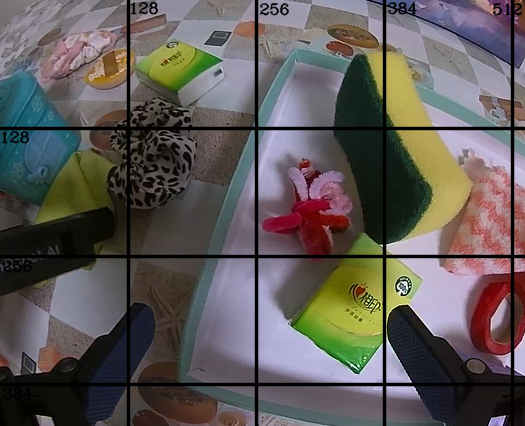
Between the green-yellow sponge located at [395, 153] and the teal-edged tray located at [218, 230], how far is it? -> 10 cm.
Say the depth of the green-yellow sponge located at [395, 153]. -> 11 cm.
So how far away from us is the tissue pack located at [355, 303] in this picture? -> 13 cm.
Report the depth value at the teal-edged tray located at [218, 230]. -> 15 cm.
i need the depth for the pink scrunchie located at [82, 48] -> 22 cm.
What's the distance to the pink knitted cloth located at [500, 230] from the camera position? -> 13 cm.
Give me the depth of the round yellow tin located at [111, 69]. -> 21 cm.
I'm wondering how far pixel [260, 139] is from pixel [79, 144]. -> 16 cm.
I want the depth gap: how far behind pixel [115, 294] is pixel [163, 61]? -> 3 cm.
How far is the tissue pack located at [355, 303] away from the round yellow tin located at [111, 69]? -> 27 cm.
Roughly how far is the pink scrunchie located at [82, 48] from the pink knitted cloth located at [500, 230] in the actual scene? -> 41 cm.
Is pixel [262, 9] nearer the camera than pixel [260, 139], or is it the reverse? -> Pixel [260, 139].
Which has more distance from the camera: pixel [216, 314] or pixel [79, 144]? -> Pixel [79, 144].
